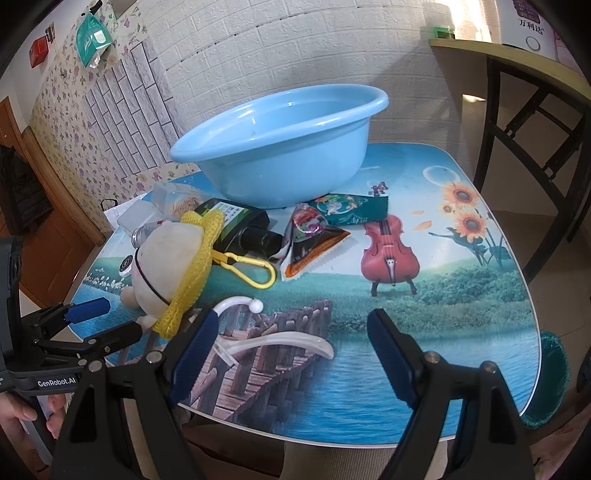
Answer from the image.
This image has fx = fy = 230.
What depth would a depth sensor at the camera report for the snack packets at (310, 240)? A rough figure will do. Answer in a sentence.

Along the camera's viewing axis, the snack packets at (310, 240) are 17 centimeters out.

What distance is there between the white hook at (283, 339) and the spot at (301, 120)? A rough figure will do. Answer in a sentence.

Taking depth into account, the white hook at (283, 339) and the spot at (301, 120) are 32 centimeters apart.

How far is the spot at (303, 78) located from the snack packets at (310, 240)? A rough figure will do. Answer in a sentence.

The snack packets at (310, 240) lie at a distance from the spot at (303, 78) of about 64 centimeters.

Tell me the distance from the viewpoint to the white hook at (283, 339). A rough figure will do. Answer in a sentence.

Measured from the camera, the white hook at (283, 339) is 13 centimeters away.

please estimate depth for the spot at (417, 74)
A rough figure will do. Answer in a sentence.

The range from the camera to the spot at (417, 74) is 45 centimeters.

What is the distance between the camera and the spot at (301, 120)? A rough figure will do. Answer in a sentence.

The camera's distance to the spot at (301, 120) comes out to 32 centimeters.

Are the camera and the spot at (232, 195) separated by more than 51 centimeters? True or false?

false

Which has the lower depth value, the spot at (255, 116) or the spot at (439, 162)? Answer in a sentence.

In the depth comparison of the spot at (255, 116) and the spot at (439, 162), the closer one is the spot at (439, 162).

